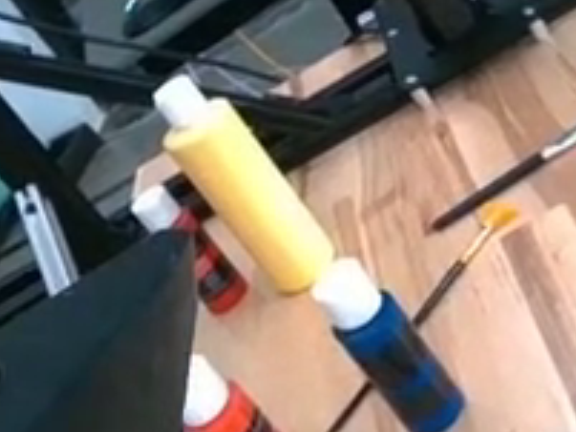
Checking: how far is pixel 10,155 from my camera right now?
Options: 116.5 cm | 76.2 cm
76.2 cm
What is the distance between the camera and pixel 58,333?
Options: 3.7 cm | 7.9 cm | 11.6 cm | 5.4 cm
7.9 cm
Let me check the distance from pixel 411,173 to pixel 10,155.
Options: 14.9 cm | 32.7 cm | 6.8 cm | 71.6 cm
32.7 cm
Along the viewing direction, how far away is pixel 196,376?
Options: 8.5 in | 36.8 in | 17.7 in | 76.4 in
17.7 in
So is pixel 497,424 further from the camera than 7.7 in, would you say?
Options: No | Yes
Yes
